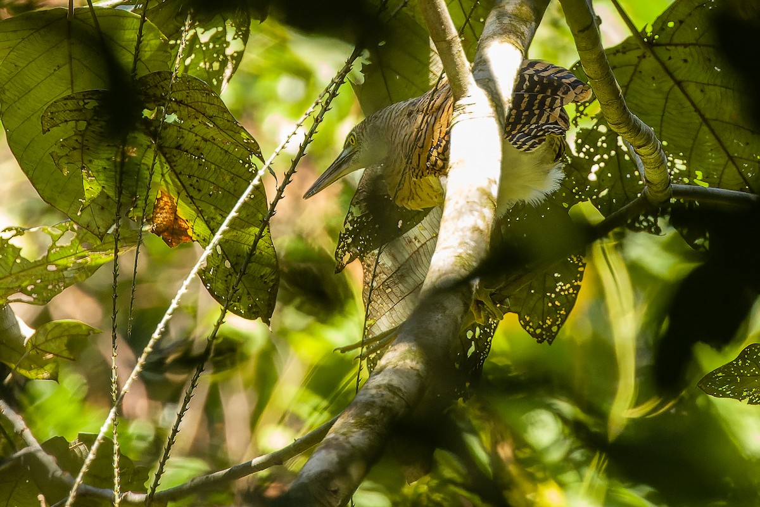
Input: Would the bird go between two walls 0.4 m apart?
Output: yes
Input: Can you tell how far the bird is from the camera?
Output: 1.34 m
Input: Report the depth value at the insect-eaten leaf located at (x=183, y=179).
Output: 1.23 m
